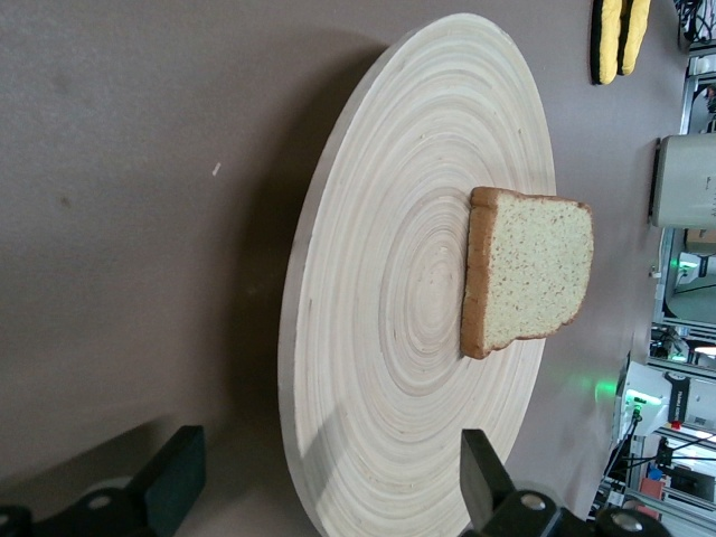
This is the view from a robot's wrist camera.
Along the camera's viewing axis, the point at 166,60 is 13.9 centimetres out.
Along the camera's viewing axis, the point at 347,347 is 19.6 centimetres out.
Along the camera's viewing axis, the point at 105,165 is 12.9 centimetres out.
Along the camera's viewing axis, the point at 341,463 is 18.6 centimetres out.
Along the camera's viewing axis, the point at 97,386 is 13.5 centimetres out.
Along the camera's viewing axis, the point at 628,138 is 80.9 centimetres out.
